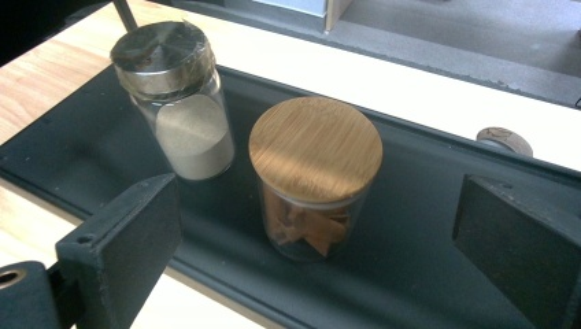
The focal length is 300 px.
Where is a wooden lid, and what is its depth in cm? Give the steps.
Pixel: (315, 147)
Opposite edges: (251, 150), (381, 150)
Span in pixels = 381 − 251 = 130 px
True span ≈ 6.5 cm
Depth = focal length × true span / span in pixels = 300 × 6.5 / 130 = 15.0 cm
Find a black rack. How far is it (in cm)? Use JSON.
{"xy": [424, 273], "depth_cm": 20.0}
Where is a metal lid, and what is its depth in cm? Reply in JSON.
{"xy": [163, 59], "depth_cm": 16.4}
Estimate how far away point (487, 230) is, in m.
0.08
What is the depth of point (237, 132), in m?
0.27
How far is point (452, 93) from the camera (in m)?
0.32
